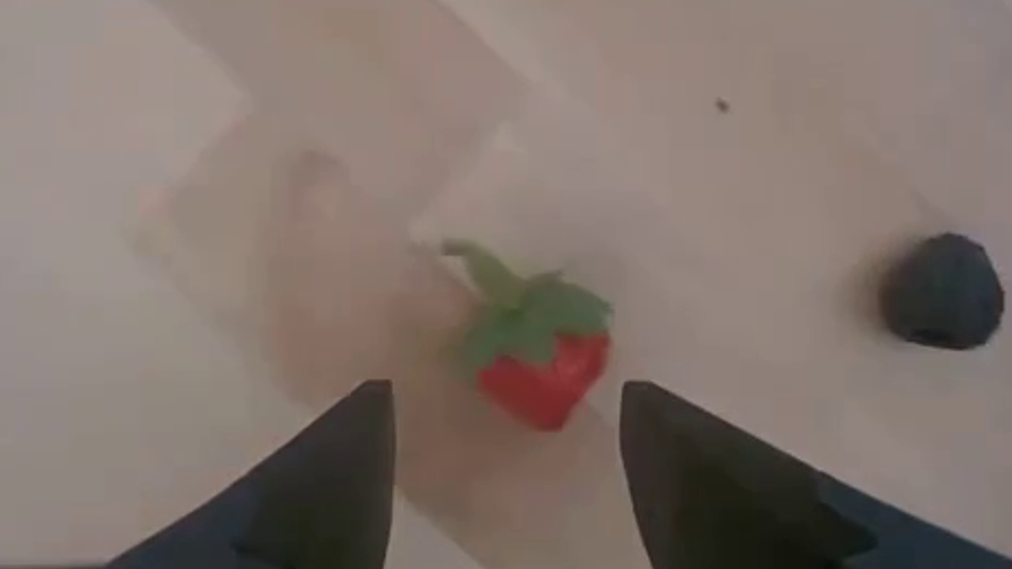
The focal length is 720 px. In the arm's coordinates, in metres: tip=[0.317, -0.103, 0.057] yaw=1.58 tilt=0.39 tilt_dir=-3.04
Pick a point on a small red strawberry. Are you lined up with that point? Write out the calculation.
Small red strawberry: at (536, 362)
Where the gripper would land: (510, 393)
Offset right in the picture ≈ 0.005 m
Offset up in the picture ≈ 0.006 m
Picture right, in the arm's axes = (cos(yaw), sin(yaw)) = (cos(1.58), sin(1.58)) = (-0.009, 1.000)
Picture up, in the arm's axes = (-sin(yaw), cos(yaw)) = (-1.000, -0.009)
Move = offset right × picture right + offset up × picture up = 0.005 × (-0.009, 1.000) + 0.006 × (-1.000, -0.009) = (-0.006, 0.005) m
New position = tip + move = (0.317, -0.103) + (-0.006, 0.005) = (0.311, -0.098) m
Distance to move = √((-0.006)² + 0.005²) = 0.008 m
Lined up (within 0.02 m)? 0.008 < 0.02, so yes
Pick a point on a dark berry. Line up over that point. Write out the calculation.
Dark berry: at (944, 290)
Where the gripper would land: (510, 393)
Offset right in the picture ≈ 0.102 m
Offset up in the picture ≈ 0.023 m
Picture right, in the arm's axes = (cos(yaw), sin(yaw)) = (cos(1.58), sin(1.58)) = (-0.009, 1.000)
Picture up, in the arm's axes = (-sin(yaw), cos(yaw)) = (-1.000, -0.009)
Move = offset right × picture right + offset up × picture up = 0.102 × (-0.009, 1.000) + 0.023 × (-1.000, -0.009) = (-0.024, 0.102) m
New position = tip + move = (0.317, -0.103) + (-0.024, 0.102) = (0.293, -0.001) m
Distance to move = √((-0.024)² + 0.102²) = 0.105 m
Lined up before the move (within 0.02 m)? 0.105 ≥ 0.02, so no
